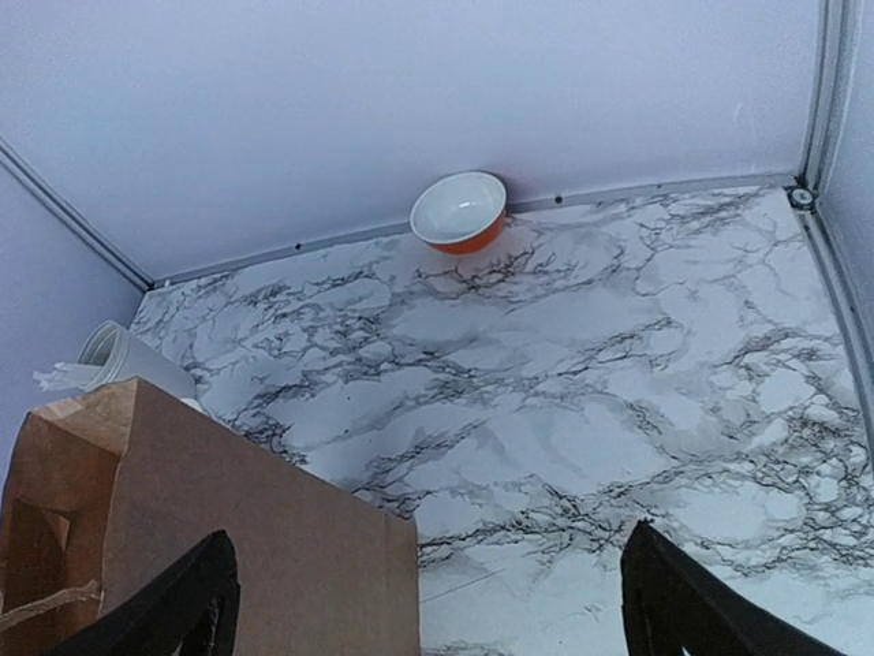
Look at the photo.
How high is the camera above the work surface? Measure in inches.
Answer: 16
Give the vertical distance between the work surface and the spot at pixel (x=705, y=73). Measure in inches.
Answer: 5
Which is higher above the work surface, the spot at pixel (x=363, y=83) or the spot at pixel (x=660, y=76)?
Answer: spot at pixel (x=363, y=83)
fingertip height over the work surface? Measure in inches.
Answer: 12
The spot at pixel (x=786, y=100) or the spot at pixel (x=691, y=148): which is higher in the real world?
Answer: spot at pixel (x=786, y=100)
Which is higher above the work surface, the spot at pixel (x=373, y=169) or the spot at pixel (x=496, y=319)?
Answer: spot at pixel (x=373, y=169)
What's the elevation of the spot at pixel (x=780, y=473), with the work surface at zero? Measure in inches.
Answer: 0
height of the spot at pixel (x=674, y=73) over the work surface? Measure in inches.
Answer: 6
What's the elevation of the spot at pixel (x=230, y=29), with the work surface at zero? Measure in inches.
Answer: 13
